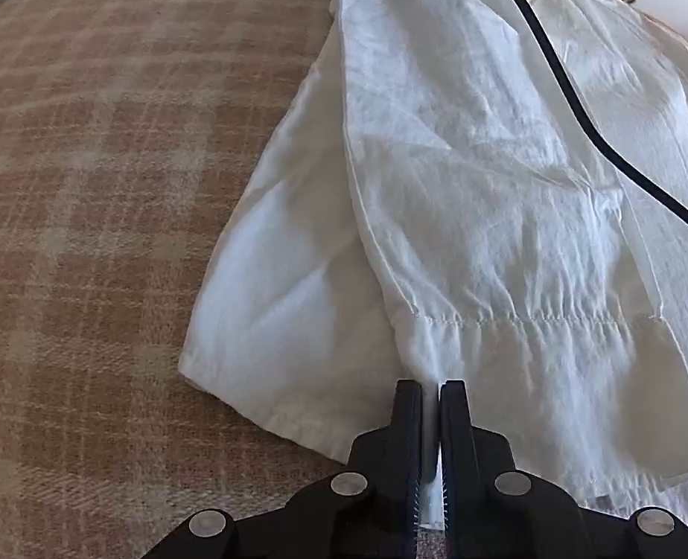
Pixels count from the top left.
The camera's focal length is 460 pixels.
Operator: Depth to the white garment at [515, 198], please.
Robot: 16.1 cm
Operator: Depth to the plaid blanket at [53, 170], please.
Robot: 15.4 cm
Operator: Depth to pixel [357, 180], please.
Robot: 15.5 cm
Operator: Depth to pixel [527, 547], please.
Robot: 6.0 cm
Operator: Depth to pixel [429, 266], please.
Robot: 14.3 cm
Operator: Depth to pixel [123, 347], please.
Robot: 12.2 cm
